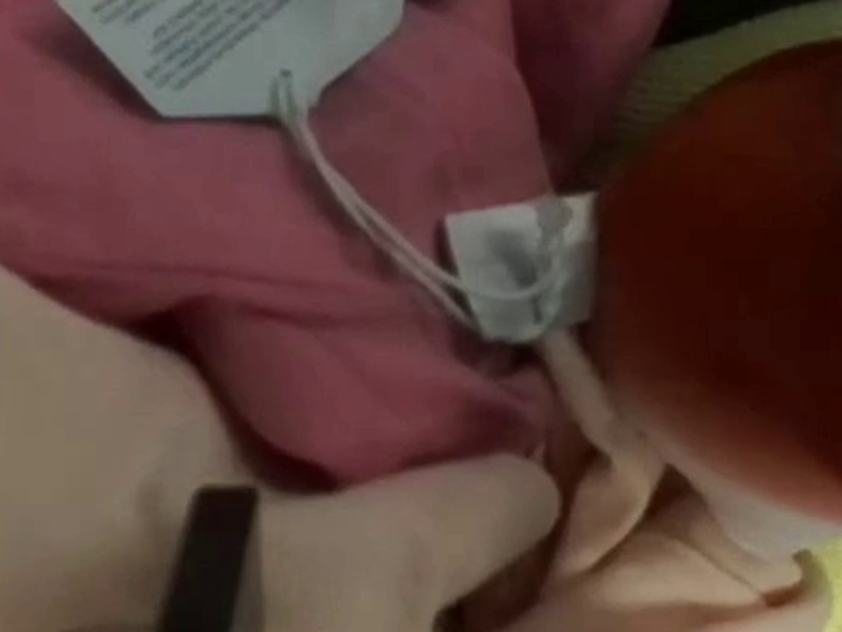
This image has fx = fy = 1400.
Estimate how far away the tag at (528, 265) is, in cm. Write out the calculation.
True size ≈ 1.9 cm
Opposite edges: (517, 204), (541, 338)
Size in the image = √((541 − 517)² + (338 − 204)²) = 136 px
Distance = focal length × true size / size in the image = 1400 × 1.9 / 136 = 19.6 cm
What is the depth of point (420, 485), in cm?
17.8
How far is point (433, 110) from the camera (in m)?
0.19
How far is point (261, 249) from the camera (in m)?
0.18
